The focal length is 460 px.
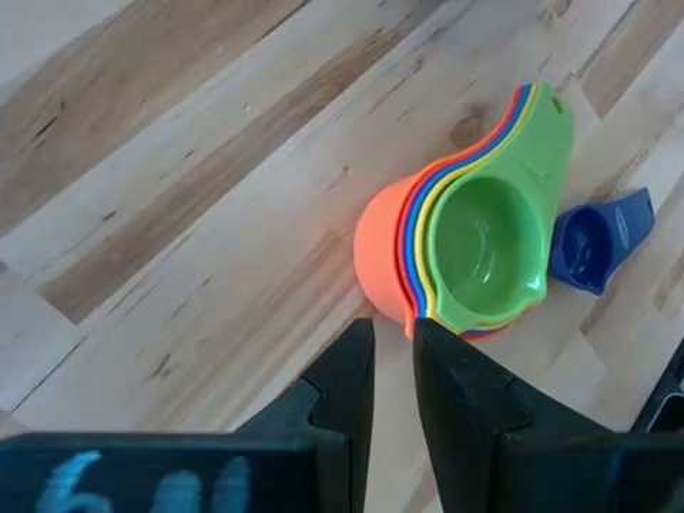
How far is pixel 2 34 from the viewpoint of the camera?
18.7cm

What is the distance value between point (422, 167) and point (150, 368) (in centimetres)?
17.5

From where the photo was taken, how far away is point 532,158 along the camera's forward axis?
0.692 ft

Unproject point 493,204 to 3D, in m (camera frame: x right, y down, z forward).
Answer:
(0.070, -0.024, 0.210)

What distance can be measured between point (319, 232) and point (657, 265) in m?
0.278

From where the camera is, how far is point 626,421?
0.330 metres

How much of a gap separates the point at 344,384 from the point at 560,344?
0.278m

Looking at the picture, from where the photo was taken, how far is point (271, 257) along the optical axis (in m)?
0.228

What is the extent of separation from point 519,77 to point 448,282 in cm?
17.2

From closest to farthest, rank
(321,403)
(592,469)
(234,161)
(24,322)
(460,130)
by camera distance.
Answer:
(592,469) → (321,403) → (24,322) → (234,161) → (460,130)

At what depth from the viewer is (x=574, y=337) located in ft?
1.017

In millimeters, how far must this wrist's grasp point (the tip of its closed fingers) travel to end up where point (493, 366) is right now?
33

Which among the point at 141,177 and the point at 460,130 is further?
the point at 460,130

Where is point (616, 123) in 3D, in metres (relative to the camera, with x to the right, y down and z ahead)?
(0.201, -0.098, 0.331)

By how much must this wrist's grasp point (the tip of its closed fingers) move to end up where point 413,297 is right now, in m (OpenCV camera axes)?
(0.017, -0.003, 0.084)

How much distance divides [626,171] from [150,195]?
12.76 inches

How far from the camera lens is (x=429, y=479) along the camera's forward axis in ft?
0.860

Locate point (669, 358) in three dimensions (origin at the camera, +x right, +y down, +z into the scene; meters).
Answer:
(0.257, 0.080, 0.351)

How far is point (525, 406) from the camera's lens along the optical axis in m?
0.064

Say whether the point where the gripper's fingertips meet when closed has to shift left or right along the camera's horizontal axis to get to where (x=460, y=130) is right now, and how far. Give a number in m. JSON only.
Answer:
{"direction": "right", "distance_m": 0.058}

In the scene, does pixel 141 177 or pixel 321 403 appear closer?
pixel 321 403

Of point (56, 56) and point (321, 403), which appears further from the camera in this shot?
point (56, 56)

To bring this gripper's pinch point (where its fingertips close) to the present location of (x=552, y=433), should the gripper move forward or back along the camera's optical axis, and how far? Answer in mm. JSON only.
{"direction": "back", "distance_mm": 52}

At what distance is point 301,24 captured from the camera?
0.236 meters

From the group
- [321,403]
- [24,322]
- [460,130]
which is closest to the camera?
[321,403]

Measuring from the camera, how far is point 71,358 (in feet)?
0.637

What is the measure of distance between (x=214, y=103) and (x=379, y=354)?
15.2 cm
